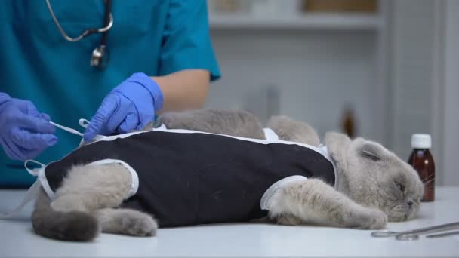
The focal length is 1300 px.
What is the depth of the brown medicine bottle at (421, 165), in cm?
224.2
